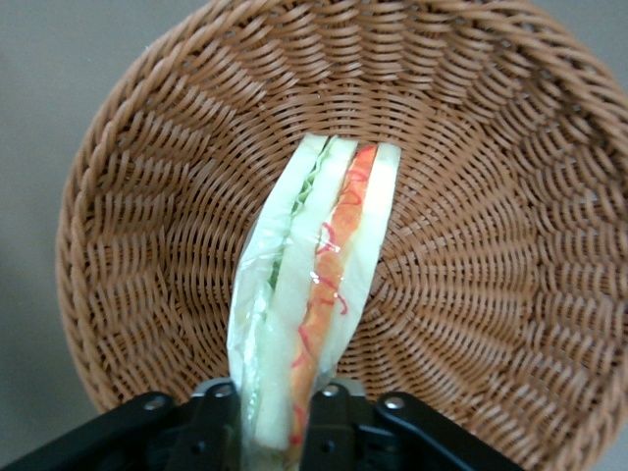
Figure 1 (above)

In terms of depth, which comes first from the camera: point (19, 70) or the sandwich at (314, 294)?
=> the sandwich at (314, 294)
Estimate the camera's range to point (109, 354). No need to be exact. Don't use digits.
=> eight inches
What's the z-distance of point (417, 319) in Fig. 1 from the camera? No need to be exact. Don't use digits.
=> nine inches
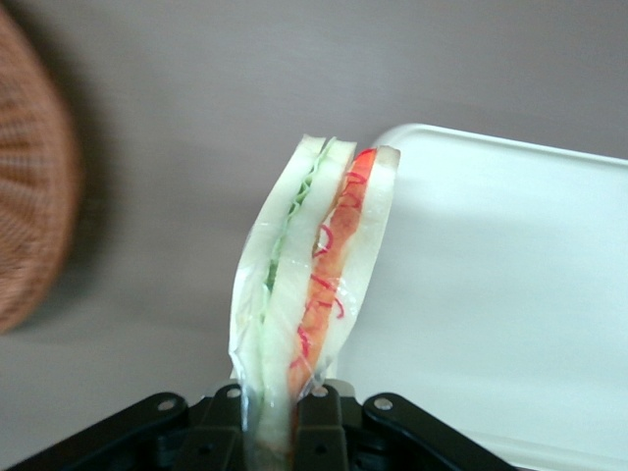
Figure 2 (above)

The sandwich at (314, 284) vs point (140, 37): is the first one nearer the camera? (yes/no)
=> yes
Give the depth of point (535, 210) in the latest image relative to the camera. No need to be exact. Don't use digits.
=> eleven inches
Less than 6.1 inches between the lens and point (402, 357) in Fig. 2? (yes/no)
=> no
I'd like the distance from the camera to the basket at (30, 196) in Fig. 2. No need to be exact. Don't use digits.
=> eleven inches
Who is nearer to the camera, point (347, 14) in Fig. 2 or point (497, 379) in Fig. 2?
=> point (347, 14) in Fig. 2
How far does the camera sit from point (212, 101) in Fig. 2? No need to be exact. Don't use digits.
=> eleven inches
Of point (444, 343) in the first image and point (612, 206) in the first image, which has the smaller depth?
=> point (612, 206) in the first image
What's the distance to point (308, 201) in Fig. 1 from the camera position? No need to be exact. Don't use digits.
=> six inches
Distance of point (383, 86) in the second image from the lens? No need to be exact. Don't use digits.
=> eleven inches
